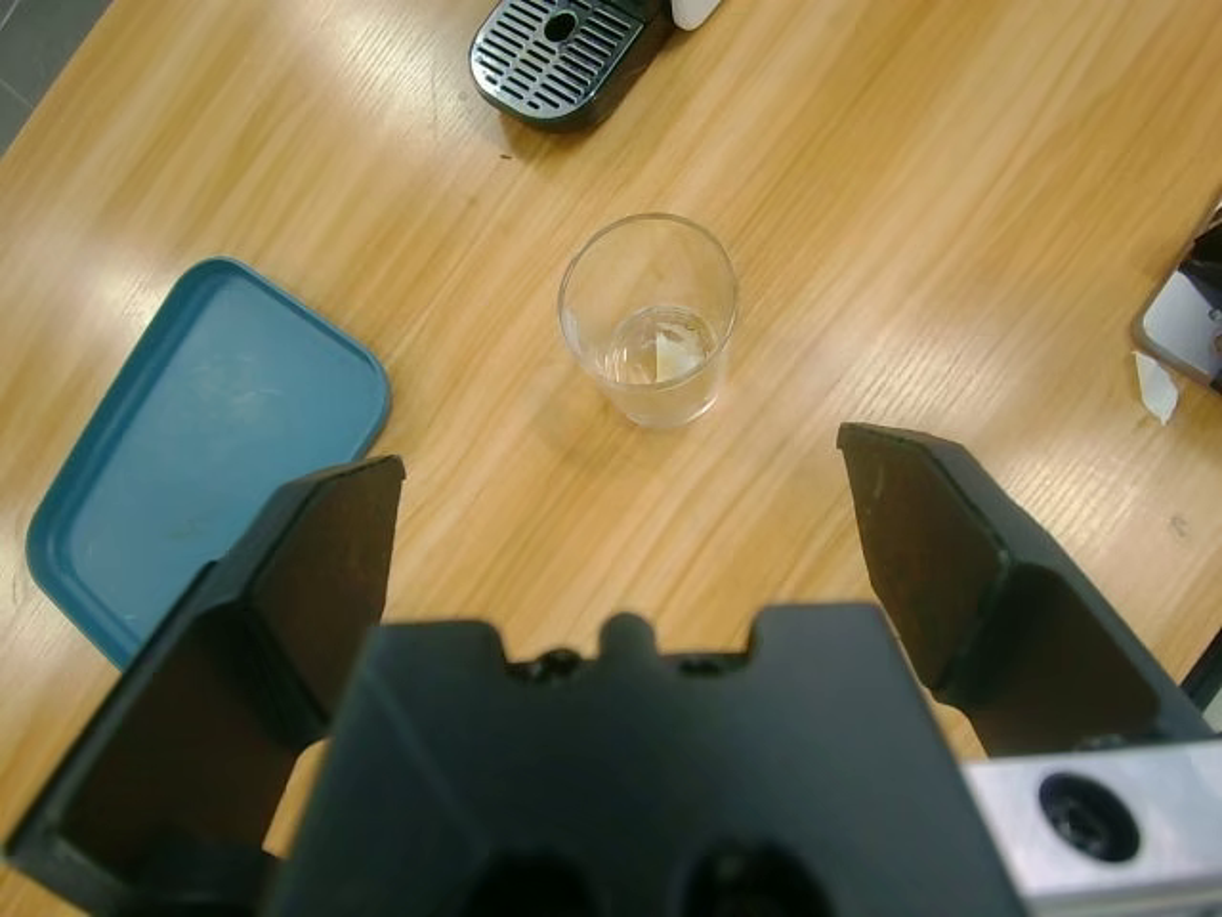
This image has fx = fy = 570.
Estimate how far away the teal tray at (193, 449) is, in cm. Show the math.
Physical span ≈ 24.7 cm
Edges: (46, 592), (321, 317)
Span in the image = √((321 − 46)² + (592 − 317)²) = 389 px
Distance = focal length × physical span ÷ span in the image = 570 × 24.7 ÷ 389 = 36.2 cm
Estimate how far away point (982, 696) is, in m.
0.083
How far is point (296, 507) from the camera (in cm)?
8.6
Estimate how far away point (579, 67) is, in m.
0.300
